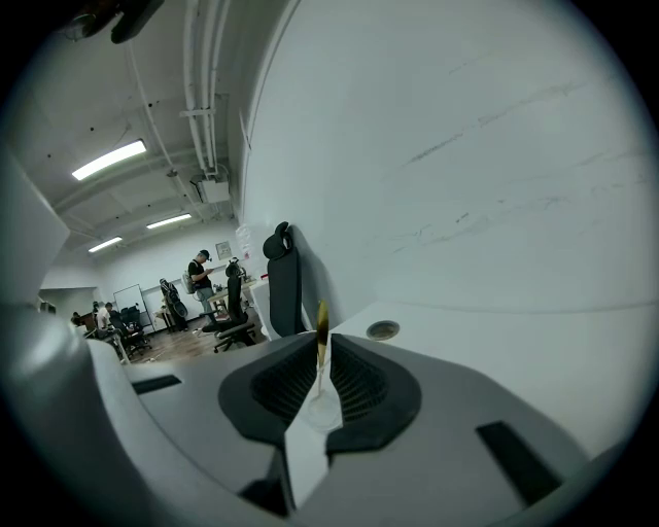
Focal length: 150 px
Say how far point x=456, y=315 is from point x=304, y=265.
A: 29 in B: 49 in C: 82 in
A
Distance of point x=222, y=248 relative to point x=237, y=303?
A: 75 in B: 134 in
B
Range to point x=222, y=248?
A: 118 in B: 54 in C: 80 in D: 173 in
D
Let me check the distance from point x=355, y=132 to point x=381, y=303.
A: 19 in B: 13 in C: 26 in
A
